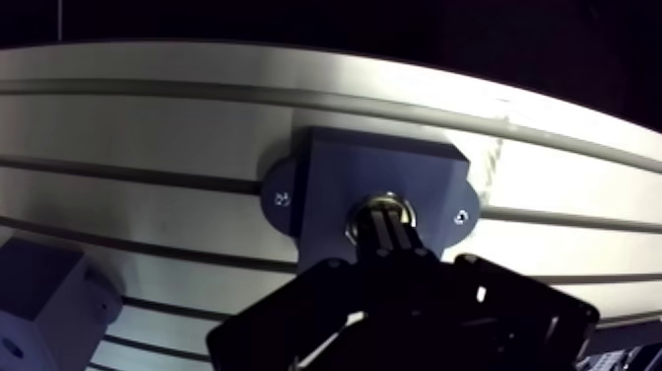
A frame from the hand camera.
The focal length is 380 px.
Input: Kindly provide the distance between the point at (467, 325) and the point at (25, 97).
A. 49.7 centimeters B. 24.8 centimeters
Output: B
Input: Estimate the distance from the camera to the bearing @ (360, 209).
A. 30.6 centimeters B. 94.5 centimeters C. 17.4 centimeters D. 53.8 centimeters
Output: C
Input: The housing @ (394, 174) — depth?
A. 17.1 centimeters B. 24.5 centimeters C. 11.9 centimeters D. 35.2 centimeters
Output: A
